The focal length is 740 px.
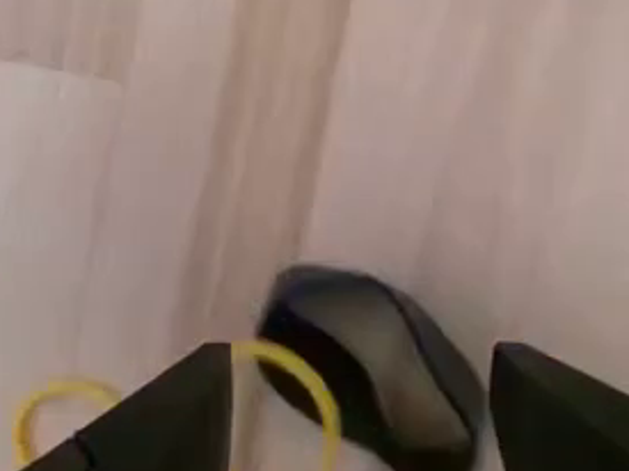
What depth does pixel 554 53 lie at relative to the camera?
152 mm

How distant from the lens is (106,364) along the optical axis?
16.4 cm

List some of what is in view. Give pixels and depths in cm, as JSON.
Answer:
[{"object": "small black clip", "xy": [371, 380], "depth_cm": 13.4}]

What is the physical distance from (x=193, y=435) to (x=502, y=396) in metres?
0.05

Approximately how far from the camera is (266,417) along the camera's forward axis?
0.16 meters

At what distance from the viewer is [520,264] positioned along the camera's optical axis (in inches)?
5.95

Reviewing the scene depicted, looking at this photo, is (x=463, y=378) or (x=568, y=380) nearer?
(x=568, y=380)

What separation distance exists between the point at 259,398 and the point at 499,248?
0.195 ft

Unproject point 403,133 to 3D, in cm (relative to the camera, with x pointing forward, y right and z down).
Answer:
(15.6, 1.8, -2.1)

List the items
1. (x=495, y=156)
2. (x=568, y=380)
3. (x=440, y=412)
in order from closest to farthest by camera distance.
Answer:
(x=568, y=380) < (x=440, y=412) < (x=495, y=156)

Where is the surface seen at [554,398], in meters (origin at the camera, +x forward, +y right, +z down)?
(0.086, 0.028, 0.019)

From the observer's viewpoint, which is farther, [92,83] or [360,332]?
[92,83]

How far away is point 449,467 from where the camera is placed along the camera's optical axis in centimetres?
13.3

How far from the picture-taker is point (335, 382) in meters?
0.14

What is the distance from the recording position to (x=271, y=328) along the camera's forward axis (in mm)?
139

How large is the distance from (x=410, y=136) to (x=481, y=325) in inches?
1.64

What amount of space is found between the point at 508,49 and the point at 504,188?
2.8 centimetres

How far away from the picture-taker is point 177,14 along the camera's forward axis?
164 mm
